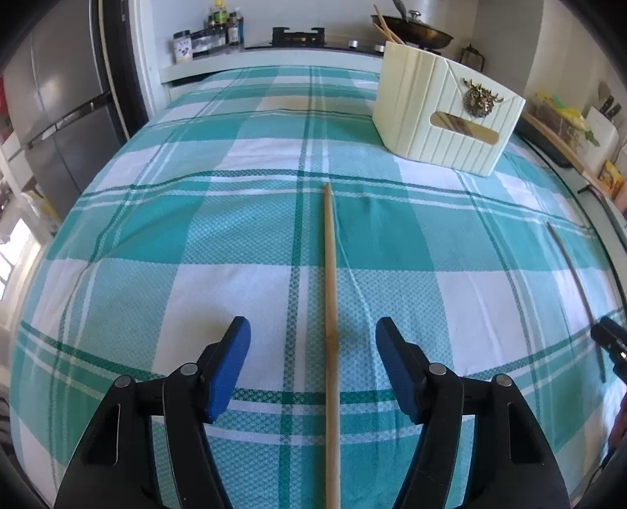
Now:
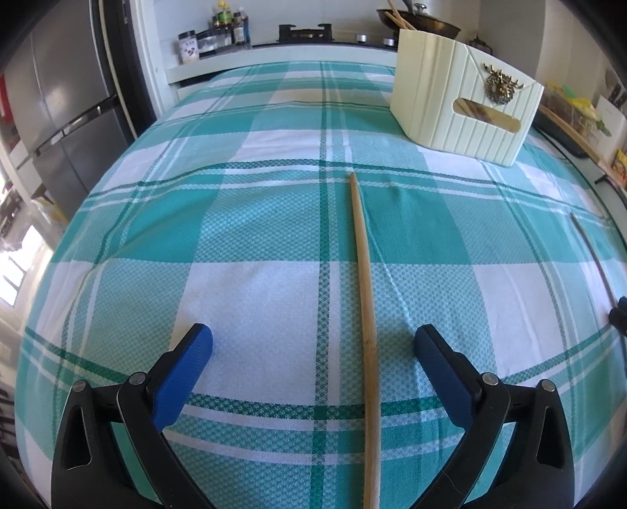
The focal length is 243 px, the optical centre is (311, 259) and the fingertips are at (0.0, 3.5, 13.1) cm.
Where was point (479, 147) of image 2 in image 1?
[456, 158]
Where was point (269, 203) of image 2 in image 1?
[249, 211]
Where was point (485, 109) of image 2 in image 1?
[464, 122]
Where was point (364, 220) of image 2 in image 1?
[334, 228]
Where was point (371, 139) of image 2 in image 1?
[349, 150]
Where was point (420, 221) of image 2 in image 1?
[388, 230]
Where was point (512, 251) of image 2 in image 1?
[478, 259]
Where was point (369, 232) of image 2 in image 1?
[338, 239]
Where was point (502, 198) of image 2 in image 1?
[474, 208]
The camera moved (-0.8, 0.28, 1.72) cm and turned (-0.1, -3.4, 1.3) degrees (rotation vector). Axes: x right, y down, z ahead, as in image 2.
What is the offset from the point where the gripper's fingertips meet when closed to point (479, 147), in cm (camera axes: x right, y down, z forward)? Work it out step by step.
Match in image 1: (456, 158)
Lens distortion: too large to triangulate
Estimated depth ≈ 19.9 cm
Right of the camera ≈ 18.7 cm
Down from the camera ≈ -12.4 cm
From the fingertips = (right, down, depth) - fingertips = (18.7, -12.4, 19.9) - (0.0, 3.5, 13.1) = (18.7, -15.9, 6.8) cm
If I closed now, would that point be between the fingertips? no
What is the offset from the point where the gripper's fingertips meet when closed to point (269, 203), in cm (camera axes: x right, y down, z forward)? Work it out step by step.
Match in image 1: (249, 211)
Lens distortion: small
With the camera's turn undone = (249, 211) rotated by (0.1, 3.4, -1.3) degrees = (263, 212)
Parallax in y = 212 - 203 = 9 px, too small to triangulate
Estimated depth ≈ 16.2 cm
Right of the camera = (x - centre x) × depth / focal length = (269 - 311) × 16.2 / 243 = -2.8 cm
Down from the camera = (y - centre y) × depth / focal length = (203 - 259) × 16.2 / 243 = -3.7 cm
From the fingertips = (right, down, depth) - fingertips = (-2.8, -3.7, 16.2) - (0.0, 3.5, 13.1) = (-2.8, -7.2, 3.1) cm
If I closed now, would that point be between the fingertips? no
